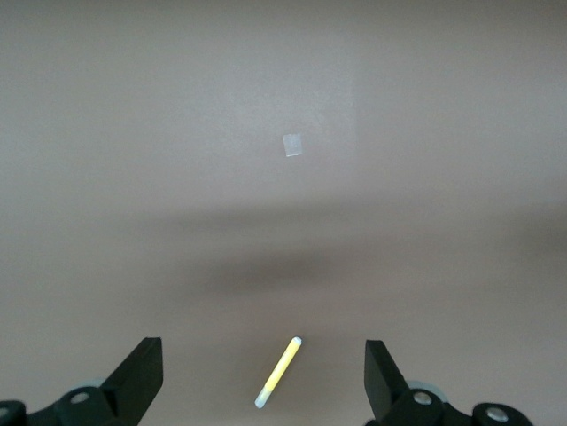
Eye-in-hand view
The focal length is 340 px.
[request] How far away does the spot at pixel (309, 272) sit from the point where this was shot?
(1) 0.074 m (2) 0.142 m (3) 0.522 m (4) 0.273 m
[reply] (3)
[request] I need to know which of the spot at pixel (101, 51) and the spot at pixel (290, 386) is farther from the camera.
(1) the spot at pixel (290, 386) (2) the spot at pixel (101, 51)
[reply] (1)
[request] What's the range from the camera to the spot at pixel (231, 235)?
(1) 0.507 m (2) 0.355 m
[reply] (1)
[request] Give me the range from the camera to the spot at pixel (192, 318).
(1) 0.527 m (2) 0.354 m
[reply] (1)
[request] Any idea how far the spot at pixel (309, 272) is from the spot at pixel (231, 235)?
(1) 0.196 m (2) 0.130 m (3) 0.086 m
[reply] (2)
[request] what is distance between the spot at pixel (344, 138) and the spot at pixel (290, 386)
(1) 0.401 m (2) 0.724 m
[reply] (1)
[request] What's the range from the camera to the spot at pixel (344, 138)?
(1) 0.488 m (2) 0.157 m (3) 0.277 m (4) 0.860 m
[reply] (1)
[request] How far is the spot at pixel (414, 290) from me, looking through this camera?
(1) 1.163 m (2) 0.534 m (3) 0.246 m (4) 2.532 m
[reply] (2)
